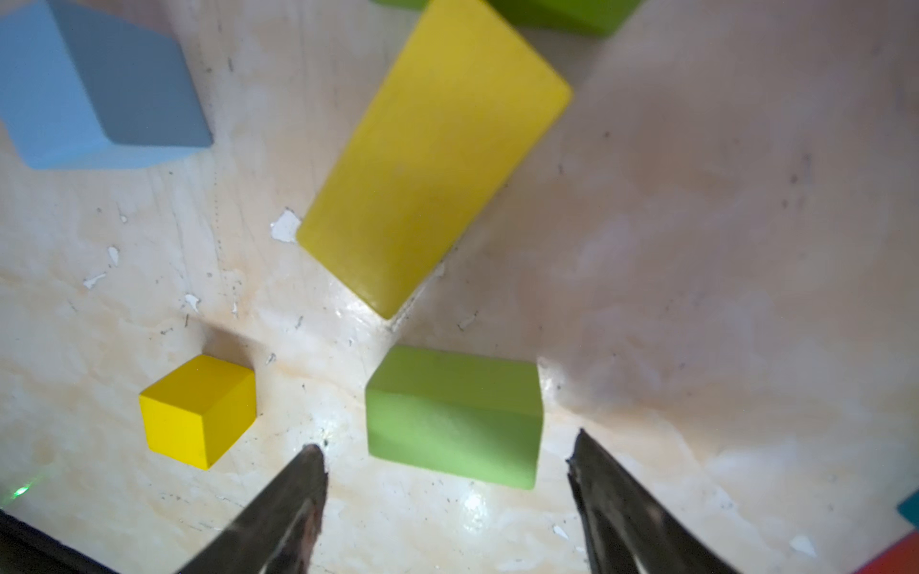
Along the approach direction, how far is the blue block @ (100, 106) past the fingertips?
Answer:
0.8in.
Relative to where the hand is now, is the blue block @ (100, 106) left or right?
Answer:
Left.
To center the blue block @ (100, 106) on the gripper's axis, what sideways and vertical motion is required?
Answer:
Left by 3.3in / up by 3.4in.
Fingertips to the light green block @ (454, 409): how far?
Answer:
0.7in.
